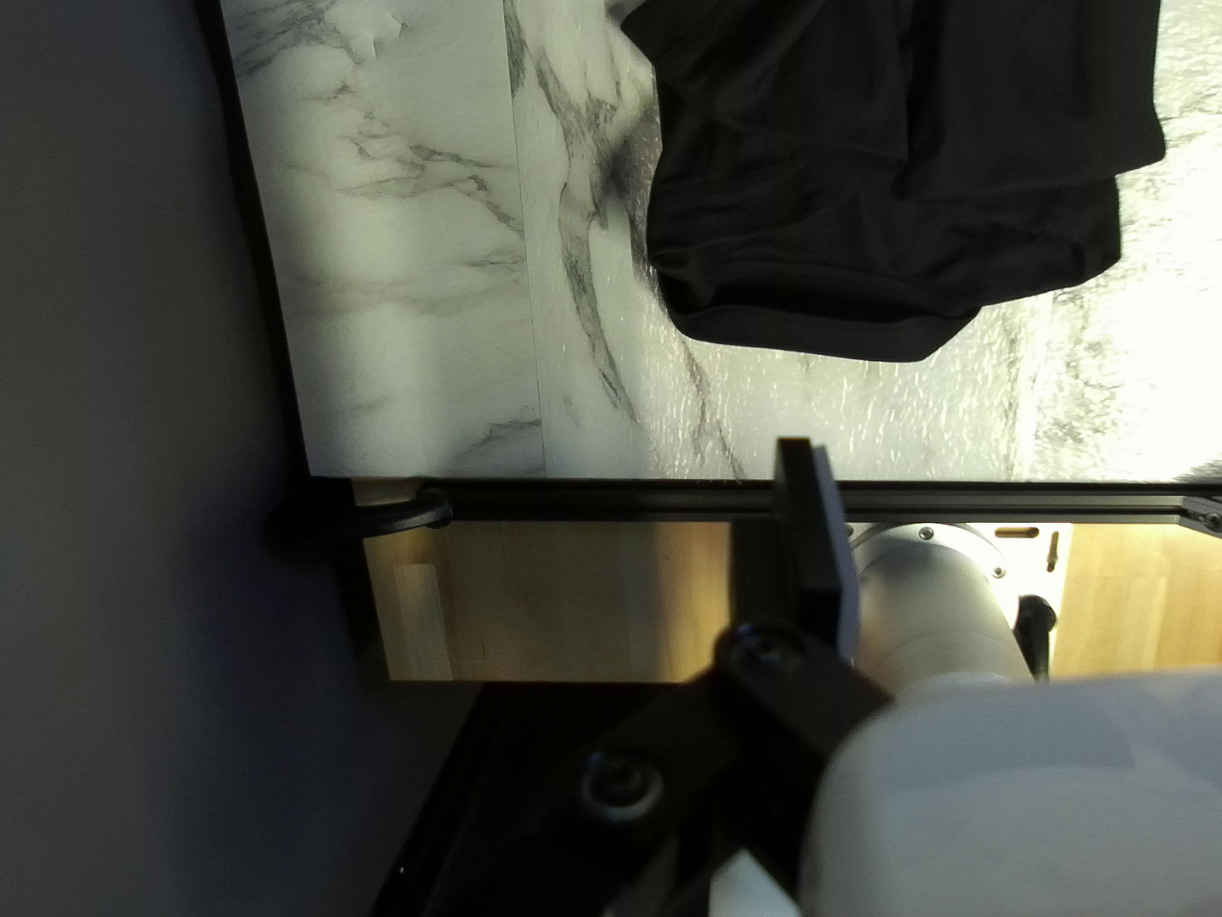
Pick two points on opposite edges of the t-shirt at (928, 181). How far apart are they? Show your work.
Real size: about 24.8 cm
Endpoints: (653, 181), (1114, 181)
Size in pixels = 1114 - 653 = 461 px
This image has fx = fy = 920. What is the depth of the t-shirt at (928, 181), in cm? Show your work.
Depth = focal length * real size / size in pixels = 920 * 24.8 / 461 = 49.5 cm
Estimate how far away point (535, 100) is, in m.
0.510
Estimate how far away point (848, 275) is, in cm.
52.0
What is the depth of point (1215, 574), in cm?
60.0
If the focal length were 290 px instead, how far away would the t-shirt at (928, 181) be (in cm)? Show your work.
Depth = focal length * real size / size in pixels = 290 * 24.8 / 461 = 15.6 cm
